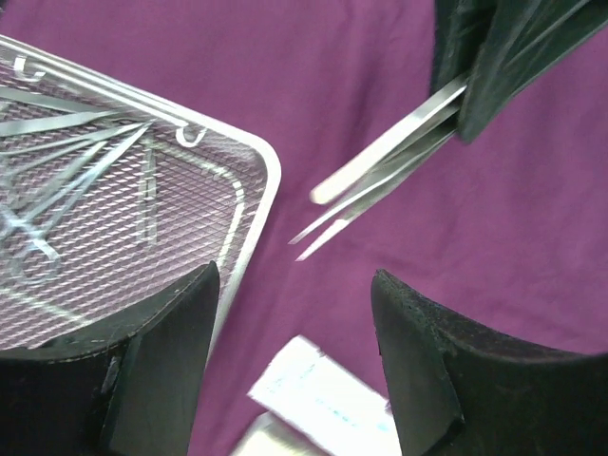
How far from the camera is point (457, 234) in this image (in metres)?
0.311

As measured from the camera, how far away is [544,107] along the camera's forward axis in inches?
12.58

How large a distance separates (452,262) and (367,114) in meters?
0.142

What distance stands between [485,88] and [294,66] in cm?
18.9

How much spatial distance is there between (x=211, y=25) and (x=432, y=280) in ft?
0.920

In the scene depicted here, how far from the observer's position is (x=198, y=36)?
30.6cm

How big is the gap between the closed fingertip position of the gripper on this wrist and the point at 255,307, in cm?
15.7

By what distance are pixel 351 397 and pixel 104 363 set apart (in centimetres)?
26.2

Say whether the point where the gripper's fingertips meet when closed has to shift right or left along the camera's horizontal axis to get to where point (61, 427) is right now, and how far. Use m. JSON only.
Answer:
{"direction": "left", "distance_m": 0.035}

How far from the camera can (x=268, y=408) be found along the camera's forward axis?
0.292m

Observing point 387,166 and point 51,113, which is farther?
point 51,113

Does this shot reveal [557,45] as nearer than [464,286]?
Yes

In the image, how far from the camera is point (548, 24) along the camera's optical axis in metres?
0.146

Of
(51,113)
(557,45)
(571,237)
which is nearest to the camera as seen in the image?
(557,45)

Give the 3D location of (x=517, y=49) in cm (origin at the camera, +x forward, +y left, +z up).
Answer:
(14.9, -8.9, 7.3)

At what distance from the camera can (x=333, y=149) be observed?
0.306m

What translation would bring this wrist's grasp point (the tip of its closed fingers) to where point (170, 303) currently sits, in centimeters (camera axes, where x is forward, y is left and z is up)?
(-4.7, 3.3, -0.1)

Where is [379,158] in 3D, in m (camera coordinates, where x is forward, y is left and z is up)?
(0.163, -0.036, 0.032)

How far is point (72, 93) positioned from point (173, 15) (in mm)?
103

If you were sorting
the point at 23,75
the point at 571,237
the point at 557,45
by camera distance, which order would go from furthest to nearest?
the point at 571,237, the point at 23,75, the point at 557,45

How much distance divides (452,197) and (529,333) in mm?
133

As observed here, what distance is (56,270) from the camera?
0.287 metres

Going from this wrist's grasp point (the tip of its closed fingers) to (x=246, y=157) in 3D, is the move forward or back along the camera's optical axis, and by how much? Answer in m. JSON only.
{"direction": "forward", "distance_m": 0.133}

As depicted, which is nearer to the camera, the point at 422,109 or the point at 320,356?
the point at 422,109

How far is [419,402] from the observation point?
0.090 meters

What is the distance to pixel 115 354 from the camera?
0.226 feet

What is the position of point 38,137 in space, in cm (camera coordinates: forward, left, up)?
(29.1, 20.4, 7.4)
